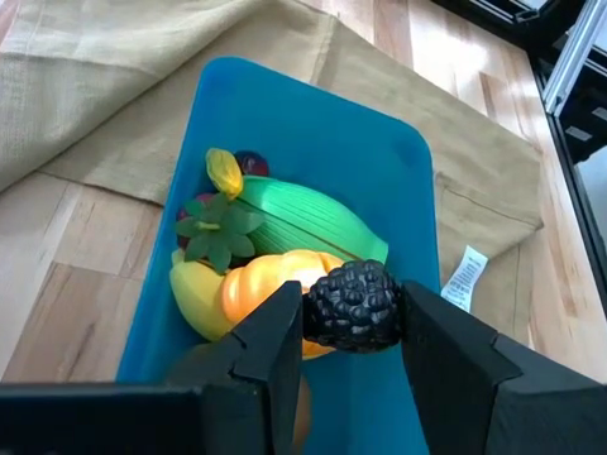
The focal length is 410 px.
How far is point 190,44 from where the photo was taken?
0.275 m

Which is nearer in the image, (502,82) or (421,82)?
(421,82)

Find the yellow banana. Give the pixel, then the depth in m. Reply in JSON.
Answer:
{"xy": [194, 297], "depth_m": 0.180}

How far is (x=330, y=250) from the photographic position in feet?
0.651

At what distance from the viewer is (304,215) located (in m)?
0.203

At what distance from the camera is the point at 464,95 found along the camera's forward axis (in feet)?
1.323

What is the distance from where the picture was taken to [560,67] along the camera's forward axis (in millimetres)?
454

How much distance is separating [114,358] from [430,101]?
0.322 m

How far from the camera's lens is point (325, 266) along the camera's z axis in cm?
17.0

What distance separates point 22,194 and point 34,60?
7.2 cm

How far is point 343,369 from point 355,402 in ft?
0.058

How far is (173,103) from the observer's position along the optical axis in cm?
25.7

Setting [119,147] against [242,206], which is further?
[119,147]

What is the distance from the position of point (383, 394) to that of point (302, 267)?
0.262 ft

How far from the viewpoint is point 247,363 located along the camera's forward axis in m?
0.064

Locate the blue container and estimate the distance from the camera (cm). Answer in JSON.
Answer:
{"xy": [412, 166], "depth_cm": 22.7}

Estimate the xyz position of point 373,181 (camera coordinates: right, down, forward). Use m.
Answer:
(0.043, -0.028, 0.247)

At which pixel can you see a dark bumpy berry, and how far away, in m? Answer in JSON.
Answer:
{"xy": [352, 303], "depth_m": 0.100}

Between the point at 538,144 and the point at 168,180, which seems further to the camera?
the point at 538,144

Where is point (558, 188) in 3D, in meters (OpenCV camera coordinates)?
(0.253, -0.038, 0.394)
